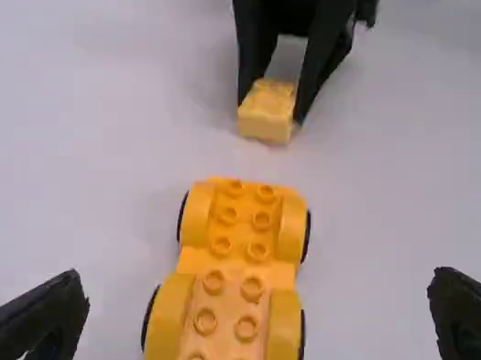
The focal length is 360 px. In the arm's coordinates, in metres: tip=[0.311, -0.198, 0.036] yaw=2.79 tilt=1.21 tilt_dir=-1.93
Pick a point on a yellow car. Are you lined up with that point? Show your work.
Yellow car: at (225, 316)
Where the gripper would land, going straight down: (256, 343)
Error right in the image ~ -0.012 m
Error up in the image ~ 0.010 m
Image right, in the arm's axes = (cos(yaw), sin(yaw)) = (cos(2.79), sin(2.79)) = (-0.939, 0.344)
Image up, in the arm's axes = (-sin(yaw), cos(yaw)) = (-0.344, -0.939)
Move = error right * image right + error up * image up = -0.012 * (-0.939, 0.344) + 0.010 * (-0.344, -0.939) = (0.008, -0.014) m
New position = tip + move = (0.311, -0.198) + (0.008, -0.014) = (0.319, -0.212) m
Length of the move = sqrt(0.008**2 + (-0.014)**2) = 0.016 m
Lined up (within 0.02 m)? 0.016 < 0.02, so yes
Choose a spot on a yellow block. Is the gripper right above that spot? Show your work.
Yellow block: at (264, 114)
Where the gripper would land, going straight down: (256, 343)
Error right in the image ~ 0.005 m
Error up in the image ~ 0.129 m
Image right, in the arm's axes = (cos(yaw), sin(yaw)) = (cos(2.79), sin(2.79)) = (-0.939, 0.344)
Image up, in the arm's axes = (-sin(yaw), cos(yaw)) = (-0.344, -0.939)
Move = error right * image right + error up * image up = 0.005 * (-0.939, 0.344) + 0.129 * (-0.344, -0.939) = (-0.049, -0.119) m
New position = tip + move = (0.311, -0.198) + (-0.049, -0.119) = (0.262, -0.317) m
Length of the move = sqrt((-0.049)**2 + (-0.119)**2) = 0.129 m
Lined up (within 0.02 m)? 0.129 >= 0.02, so no
